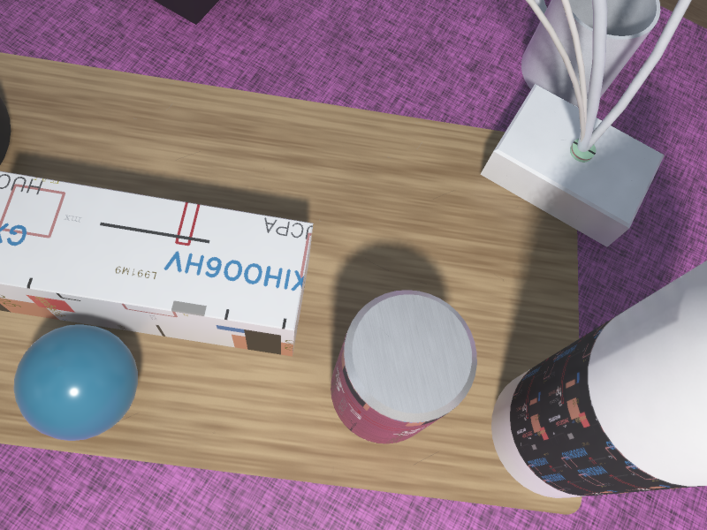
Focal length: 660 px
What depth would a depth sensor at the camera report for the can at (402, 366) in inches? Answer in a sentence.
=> I'd say 13.9 inches.
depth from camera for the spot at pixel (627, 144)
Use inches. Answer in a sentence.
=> I'd say 20.0 inches.
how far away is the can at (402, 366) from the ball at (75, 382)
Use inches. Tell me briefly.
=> approx 7.3 inches
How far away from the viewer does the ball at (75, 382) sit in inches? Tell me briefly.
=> Around 14.6 inches.
